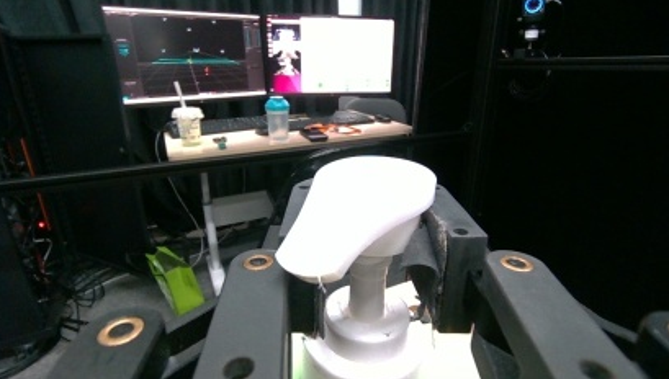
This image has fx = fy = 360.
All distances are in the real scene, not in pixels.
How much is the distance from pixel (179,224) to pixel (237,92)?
Estimated: 0.93 meters.

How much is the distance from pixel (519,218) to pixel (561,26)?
Estimated: 0.73 meters.

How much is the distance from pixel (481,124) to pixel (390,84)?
Estimated: 0.51 meters.

